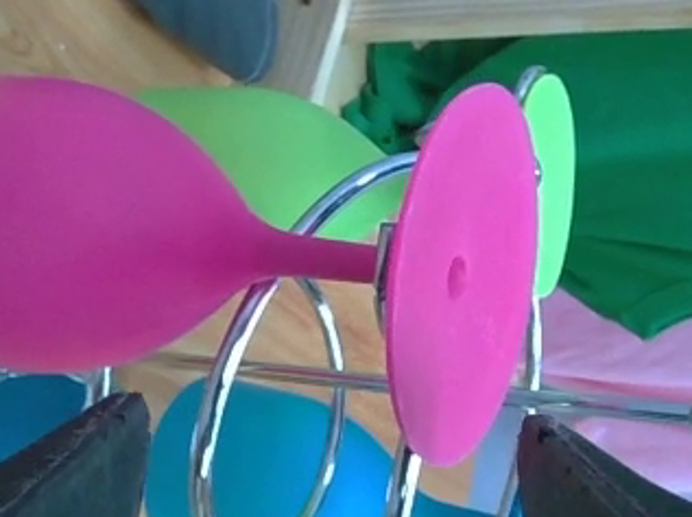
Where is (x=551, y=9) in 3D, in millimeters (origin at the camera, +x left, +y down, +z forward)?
(-117, -141, 494)

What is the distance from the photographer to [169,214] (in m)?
0.19

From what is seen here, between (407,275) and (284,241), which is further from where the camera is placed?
(284,241)

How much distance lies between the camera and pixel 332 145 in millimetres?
314

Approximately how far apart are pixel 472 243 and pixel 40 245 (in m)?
0.10

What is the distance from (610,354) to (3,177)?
0.80 m

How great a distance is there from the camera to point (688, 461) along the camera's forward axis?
87.0cm

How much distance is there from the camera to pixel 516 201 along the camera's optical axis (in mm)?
191

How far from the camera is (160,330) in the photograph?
204 millimetres

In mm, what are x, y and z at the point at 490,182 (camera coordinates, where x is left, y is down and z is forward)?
(-30, -16, 177)

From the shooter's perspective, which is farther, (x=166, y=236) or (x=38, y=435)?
(x=38, y=435)

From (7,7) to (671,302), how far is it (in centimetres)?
46.3

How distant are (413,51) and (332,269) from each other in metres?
0.54

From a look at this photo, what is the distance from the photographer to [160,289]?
195mm

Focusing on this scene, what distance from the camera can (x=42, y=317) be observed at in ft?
0.65

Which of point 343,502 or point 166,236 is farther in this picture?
point 343,502

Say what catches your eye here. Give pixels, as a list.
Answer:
- pink glass [55,227]

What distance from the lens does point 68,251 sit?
0.627 feet
